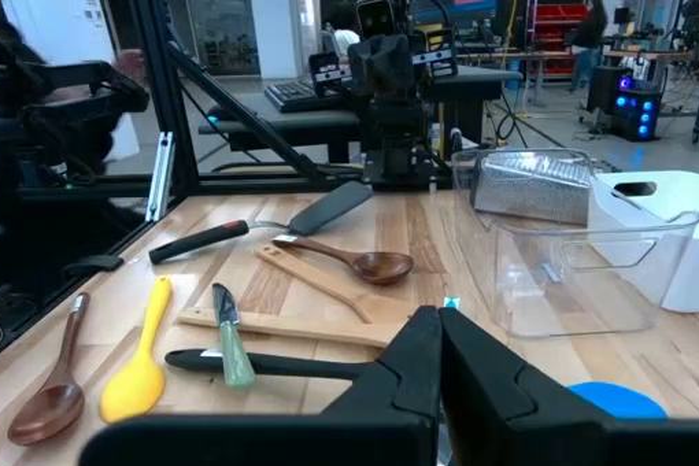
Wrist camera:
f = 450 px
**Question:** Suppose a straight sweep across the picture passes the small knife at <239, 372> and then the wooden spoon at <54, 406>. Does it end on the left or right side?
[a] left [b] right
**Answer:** a

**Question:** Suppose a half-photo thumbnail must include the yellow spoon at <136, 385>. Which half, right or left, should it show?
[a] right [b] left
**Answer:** b

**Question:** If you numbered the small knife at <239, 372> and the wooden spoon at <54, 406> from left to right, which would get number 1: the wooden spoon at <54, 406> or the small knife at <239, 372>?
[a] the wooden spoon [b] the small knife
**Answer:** a

